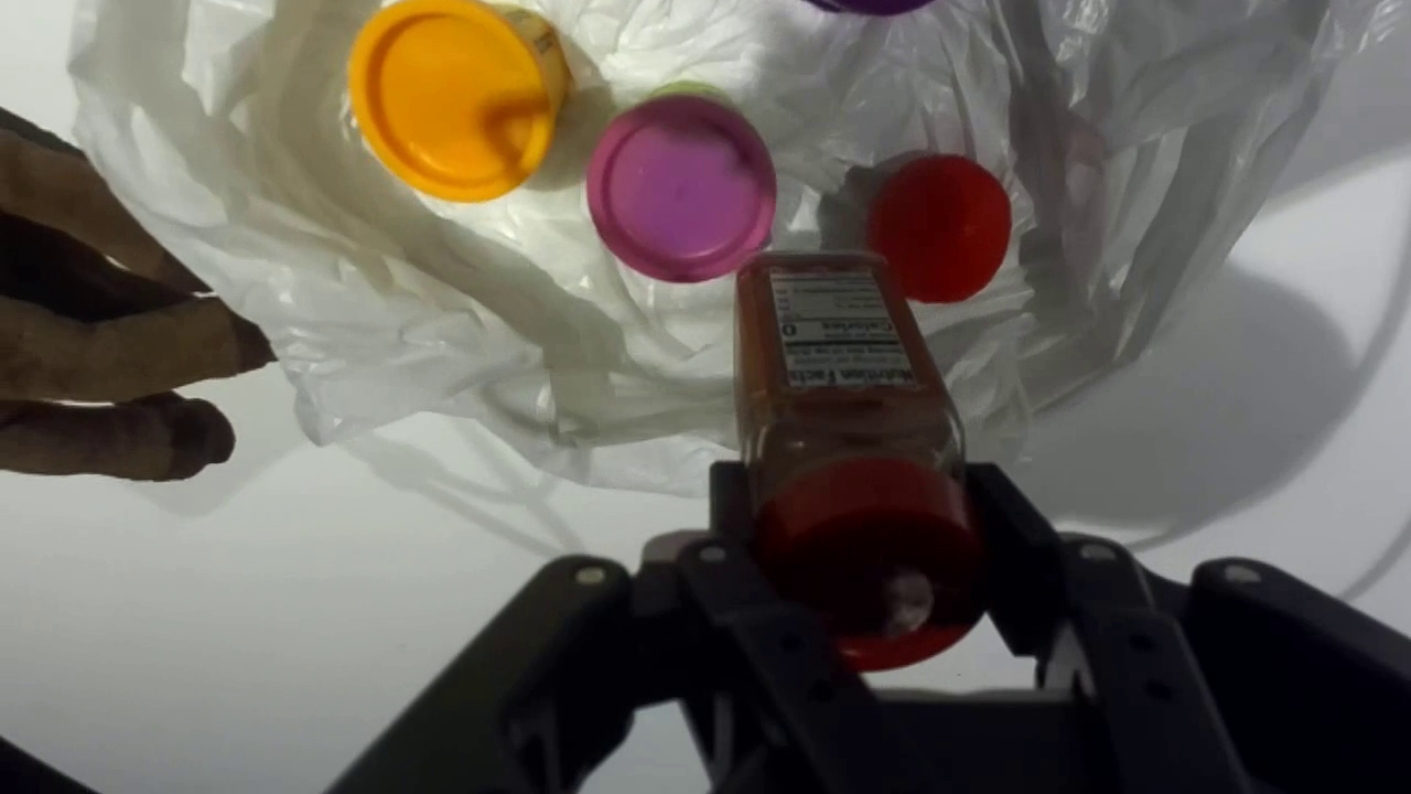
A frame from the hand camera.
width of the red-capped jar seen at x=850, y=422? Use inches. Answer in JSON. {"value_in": 1.6}
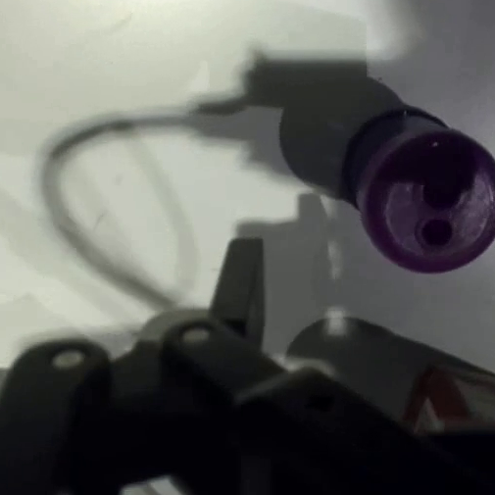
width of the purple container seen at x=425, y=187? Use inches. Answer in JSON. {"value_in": 1.8}
